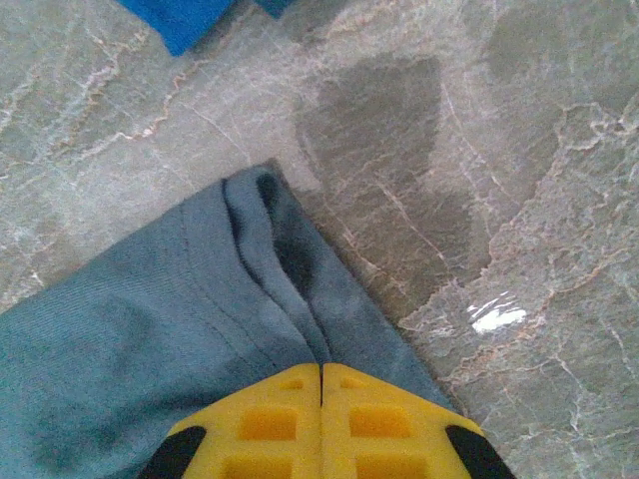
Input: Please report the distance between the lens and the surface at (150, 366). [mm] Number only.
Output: 107
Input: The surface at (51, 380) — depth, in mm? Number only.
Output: 110
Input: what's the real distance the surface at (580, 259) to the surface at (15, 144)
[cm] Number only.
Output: 15.1
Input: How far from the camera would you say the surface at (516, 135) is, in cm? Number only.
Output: 8.9
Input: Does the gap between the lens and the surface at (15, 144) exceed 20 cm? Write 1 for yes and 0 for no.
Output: 0
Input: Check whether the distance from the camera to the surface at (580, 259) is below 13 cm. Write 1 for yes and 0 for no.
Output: 1
